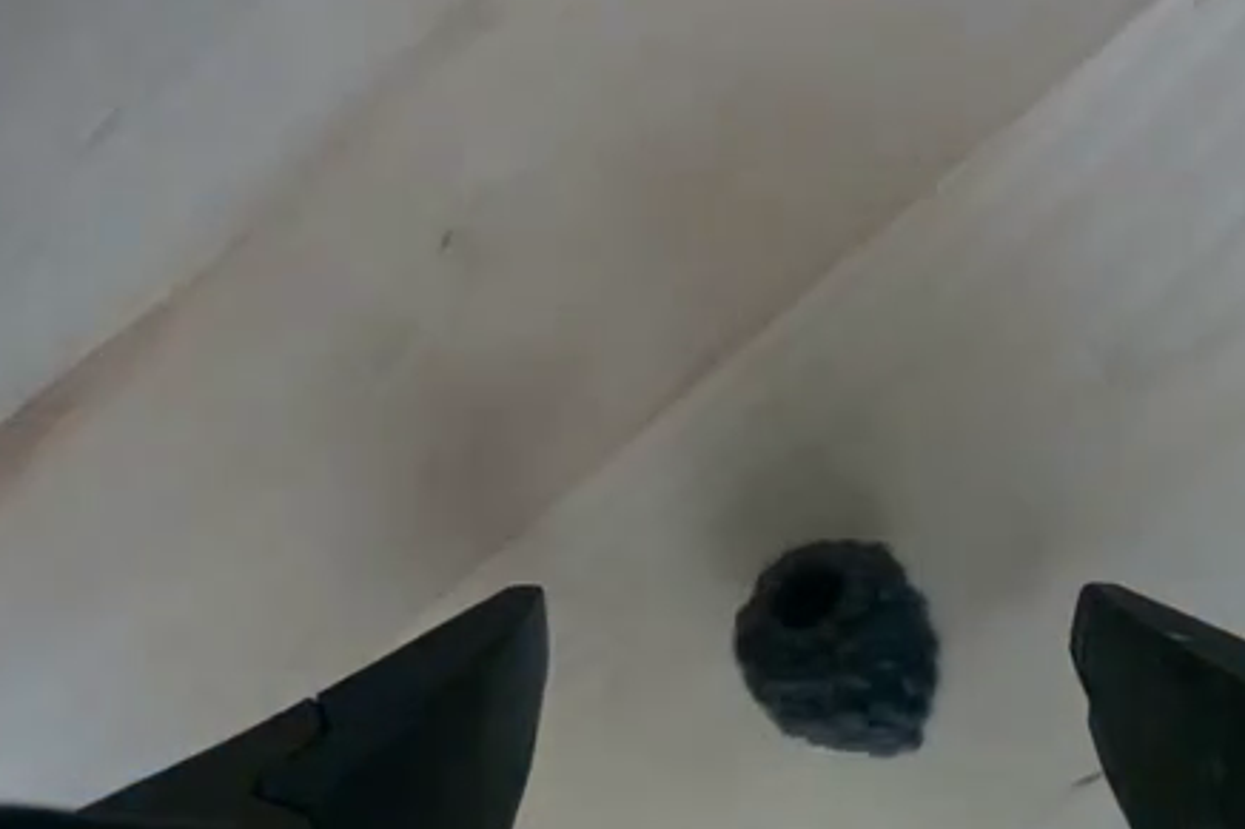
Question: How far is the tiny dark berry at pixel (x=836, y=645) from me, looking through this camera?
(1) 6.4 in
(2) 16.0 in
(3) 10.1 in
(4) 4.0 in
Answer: (4)

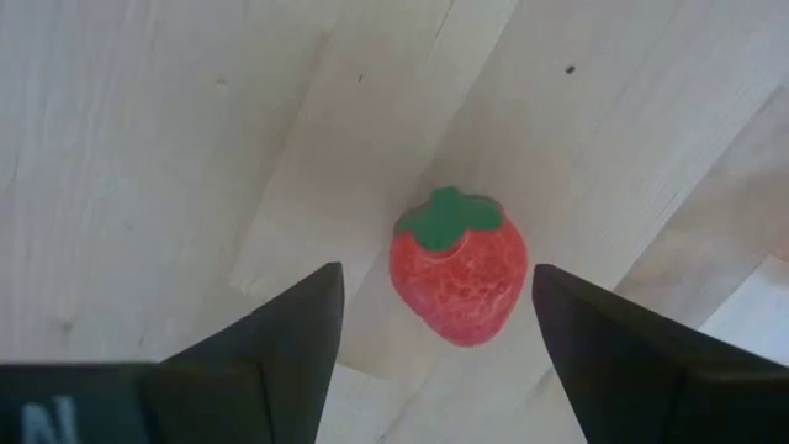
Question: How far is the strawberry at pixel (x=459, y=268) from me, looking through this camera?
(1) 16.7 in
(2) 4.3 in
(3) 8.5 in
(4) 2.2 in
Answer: (2)

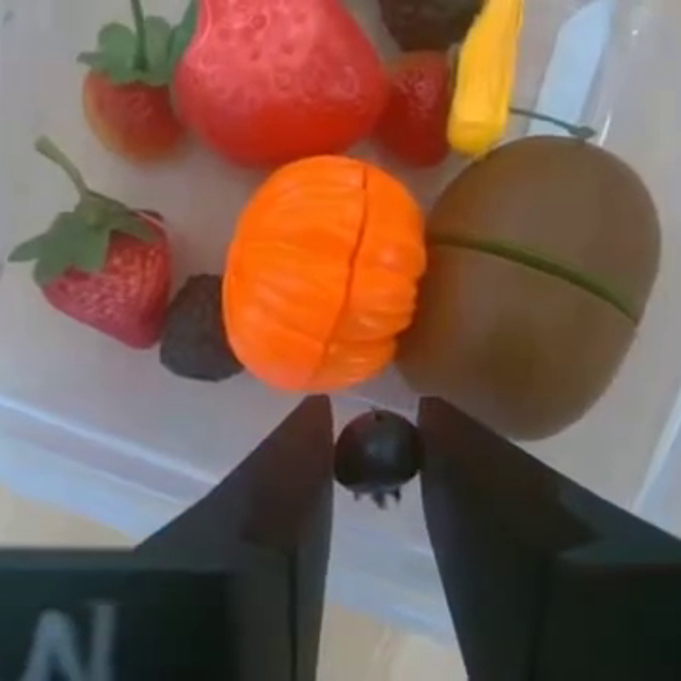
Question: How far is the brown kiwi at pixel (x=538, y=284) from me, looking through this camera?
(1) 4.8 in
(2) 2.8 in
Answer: (1)

